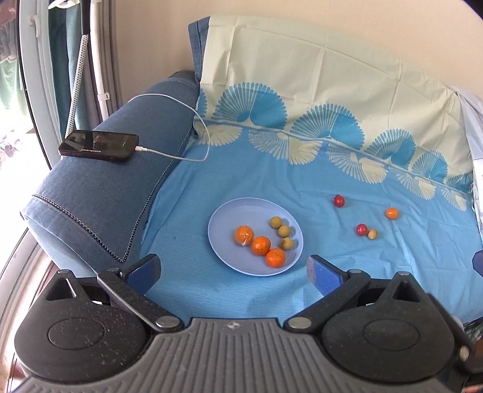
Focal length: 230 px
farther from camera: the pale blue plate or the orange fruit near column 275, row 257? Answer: The pale blue plate
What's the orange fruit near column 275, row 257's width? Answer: 1.5 inches
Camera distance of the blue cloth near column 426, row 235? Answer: 19.8 inches
